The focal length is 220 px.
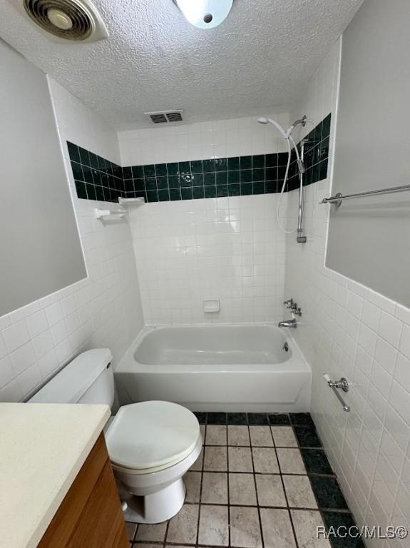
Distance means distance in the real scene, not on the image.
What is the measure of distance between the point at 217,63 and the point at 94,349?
5.70ft

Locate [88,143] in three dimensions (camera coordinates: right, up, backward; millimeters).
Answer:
(-806, 903, -1555)

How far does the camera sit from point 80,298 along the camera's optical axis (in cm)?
135

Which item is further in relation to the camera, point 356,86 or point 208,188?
point 208,188

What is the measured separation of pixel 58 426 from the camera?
24.4 inches

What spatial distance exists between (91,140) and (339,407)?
2.30m

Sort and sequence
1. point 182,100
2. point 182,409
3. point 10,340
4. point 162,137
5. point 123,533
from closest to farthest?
point 123,533
point 10,340
point 182,409
point 182,100
point 162,137

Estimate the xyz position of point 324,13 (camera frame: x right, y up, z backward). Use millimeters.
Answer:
(503, 1101, -947)

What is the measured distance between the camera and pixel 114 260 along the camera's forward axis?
71.2 inches

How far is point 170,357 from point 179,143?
205cm

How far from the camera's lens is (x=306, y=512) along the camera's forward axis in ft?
3.64

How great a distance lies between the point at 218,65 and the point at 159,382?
6.73 ft

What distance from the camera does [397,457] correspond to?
2.57ft

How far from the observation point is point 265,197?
80.9 inches

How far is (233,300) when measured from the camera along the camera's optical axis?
2.30 meters

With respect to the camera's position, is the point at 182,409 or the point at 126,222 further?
the point at 126,222

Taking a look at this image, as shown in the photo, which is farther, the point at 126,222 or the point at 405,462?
the point at 126,222

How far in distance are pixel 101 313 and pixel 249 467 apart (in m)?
1.34

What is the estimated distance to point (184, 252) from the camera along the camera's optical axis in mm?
2232

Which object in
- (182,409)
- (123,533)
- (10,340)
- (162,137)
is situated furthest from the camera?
(162,137)

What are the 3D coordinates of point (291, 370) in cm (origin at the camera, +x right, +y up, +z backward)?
(62, -69, -160)

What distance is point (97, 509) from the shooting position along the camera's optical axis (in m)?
0.61

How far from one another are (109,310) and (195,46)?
1.64 metres
